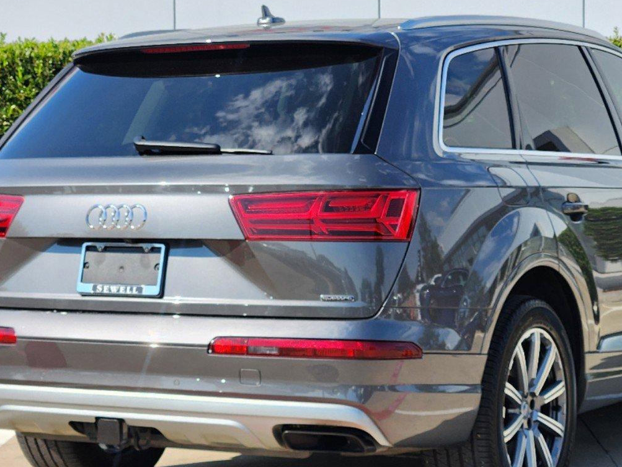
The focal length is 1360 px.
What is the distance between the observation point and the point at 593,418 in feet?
24.2

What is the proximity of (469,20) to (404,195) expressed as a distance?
127 centimetres

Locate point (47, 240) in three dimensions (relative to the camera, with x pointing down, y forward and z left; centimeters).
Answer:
(3, 470, 90)

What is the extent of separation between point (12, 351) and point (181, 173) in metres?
0.86

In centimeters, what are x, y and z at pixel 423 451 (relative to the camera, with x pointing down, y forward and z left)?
(75, 465, -39)

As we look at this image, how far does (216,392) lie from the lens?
438cm

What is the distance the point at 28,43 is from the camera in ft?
32.7

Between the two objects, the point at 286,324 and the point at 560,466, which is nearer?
the point at 286,324

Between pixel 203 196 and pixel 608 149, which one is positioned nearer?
pixel 203 196

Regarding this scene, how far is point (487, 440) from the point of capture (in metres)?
4.73

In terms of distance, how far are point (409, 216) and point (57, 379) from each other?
132 cm

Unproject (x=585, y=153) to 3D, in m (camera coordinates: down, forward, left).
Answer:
(-0.33, 5.61, -1.14)

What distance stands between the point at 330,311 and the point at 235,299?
315 millimetres

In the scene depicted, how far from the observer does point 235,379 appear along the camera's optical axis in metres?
4.35

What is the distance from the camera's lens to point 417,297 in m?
4.36

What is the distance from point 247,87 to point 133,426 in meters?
1.23

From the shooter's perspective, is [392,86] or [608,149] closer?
[392,86]

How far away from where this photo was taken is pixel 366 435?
4374 mm

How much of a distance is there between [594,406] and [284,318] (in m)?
1.86

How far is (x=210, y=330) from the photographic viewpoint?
4373 mm

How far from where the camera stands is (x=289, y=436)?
14.4ft
